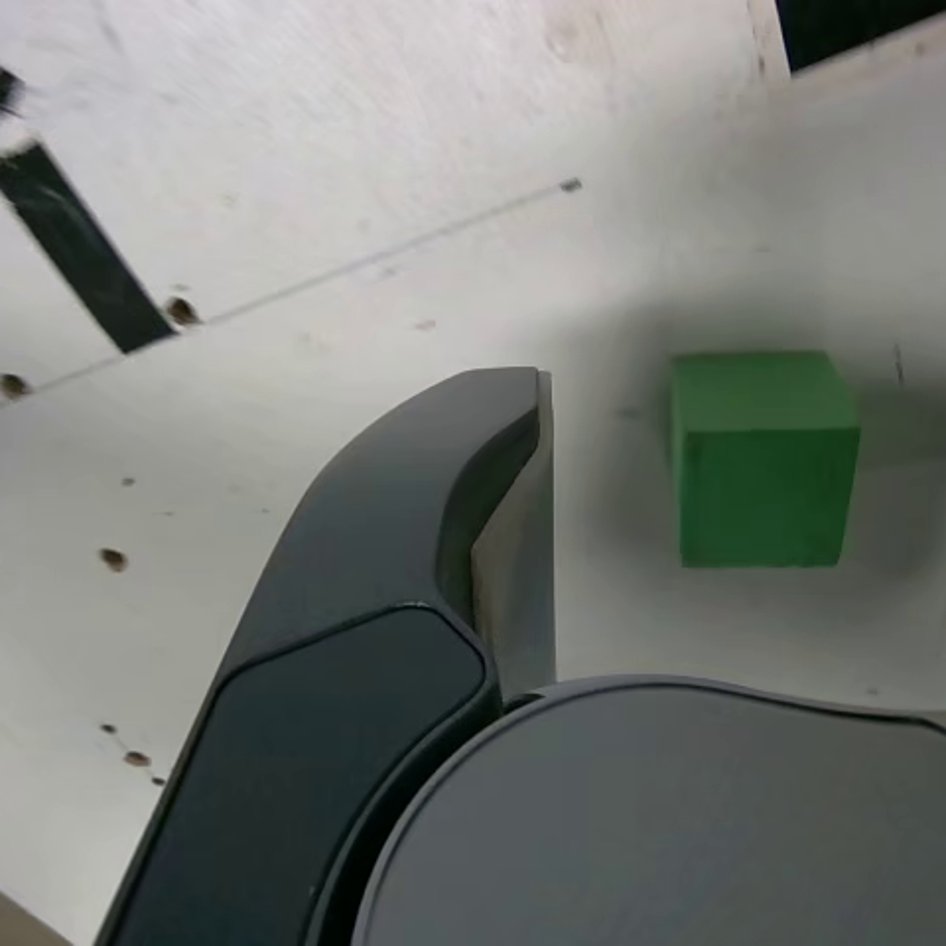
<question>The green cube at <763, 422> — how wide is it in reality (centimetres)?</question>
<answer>~4.0 centimetres</answer>
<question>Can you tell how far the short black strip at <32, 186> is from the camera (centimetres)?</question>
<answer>~19.7 centimetres</answer>
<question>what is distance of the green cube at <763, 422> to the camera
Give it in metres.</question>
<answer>~0.172 metres</answer>
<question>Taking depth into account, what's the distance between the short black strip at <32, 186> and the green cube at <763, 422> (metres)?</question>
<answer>~0.193 metres</answer>
